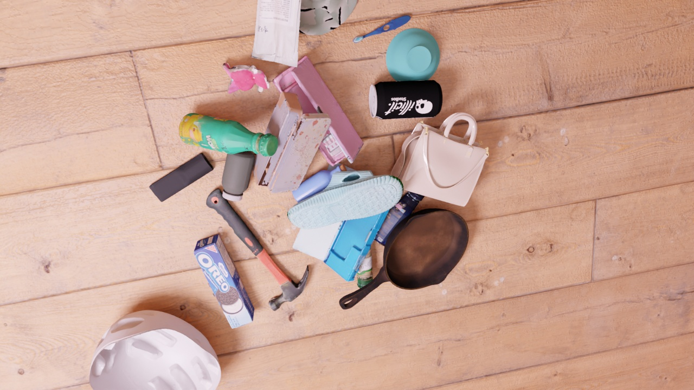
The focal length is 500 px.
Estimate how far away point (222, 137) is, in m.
0.968
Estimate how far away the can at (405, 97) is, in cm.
107.6
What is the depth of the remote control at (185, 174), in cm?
109.1
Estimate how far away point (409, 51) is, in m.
1.043
